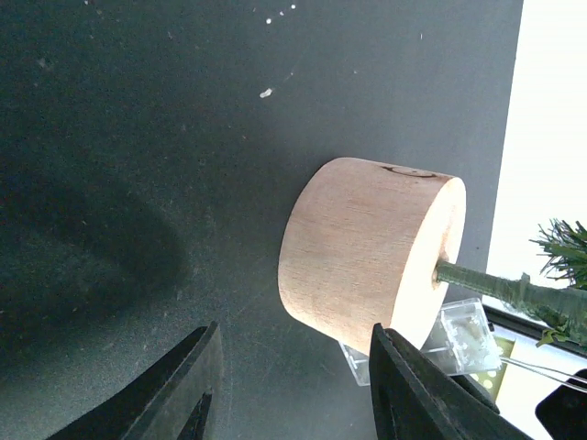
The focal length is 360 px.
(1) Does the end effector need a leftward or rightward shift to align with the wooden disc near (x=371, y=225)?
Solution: right
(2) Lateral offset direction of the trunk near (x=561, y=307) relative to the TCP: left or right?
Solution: right
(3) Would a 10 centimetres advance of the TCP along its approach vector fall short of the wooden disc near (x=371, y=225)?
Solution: no
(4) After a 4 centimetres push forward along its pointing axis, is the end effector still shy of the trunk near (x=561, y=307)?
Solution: no
